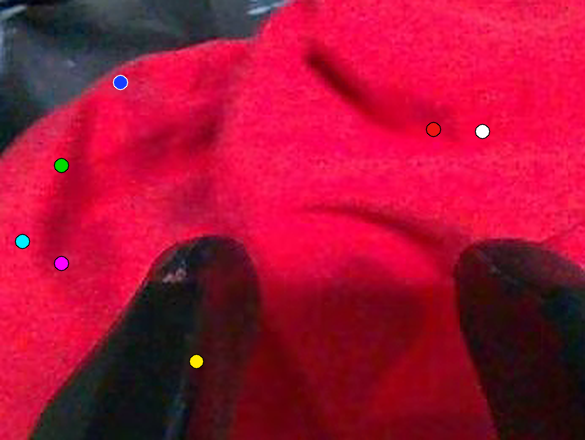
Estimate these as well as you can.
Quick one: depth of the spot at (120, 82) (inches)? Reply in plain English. It's about 6.4 inches away.
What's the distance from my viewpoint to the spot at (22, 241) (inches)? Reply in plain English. Roughly 5.6 inches from the viewpoint.
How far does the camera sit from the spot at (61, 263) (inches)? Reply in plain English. It's 5.6 inches away.
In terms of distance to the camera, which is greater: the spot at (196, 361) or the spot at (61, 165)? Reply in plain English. The spot at (61, 165) lies farther out.
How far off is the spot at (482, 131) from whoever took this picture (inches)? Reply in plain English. It's 5.3 inches away.
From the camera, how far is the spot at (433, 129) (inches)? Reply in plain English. Approximately 5.3 inches.
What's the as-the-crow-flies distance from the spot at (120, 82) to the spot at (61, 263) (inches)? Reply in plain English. About 1.8 inches, straight-line.
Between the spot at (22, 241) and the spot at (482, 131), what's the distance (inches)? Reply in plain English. Looks like 3.7 inches.
